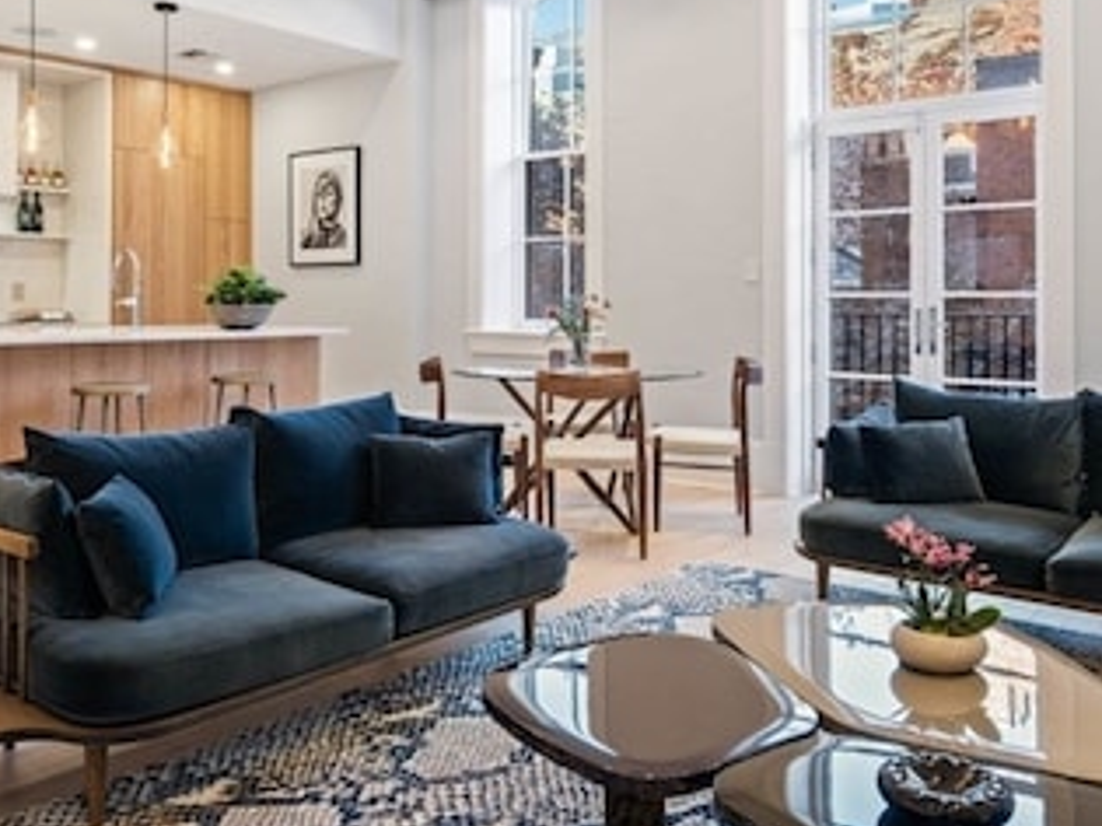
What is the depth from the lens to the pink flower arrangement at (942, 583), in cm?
257.6
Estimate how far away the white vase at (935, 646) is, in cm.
252.7
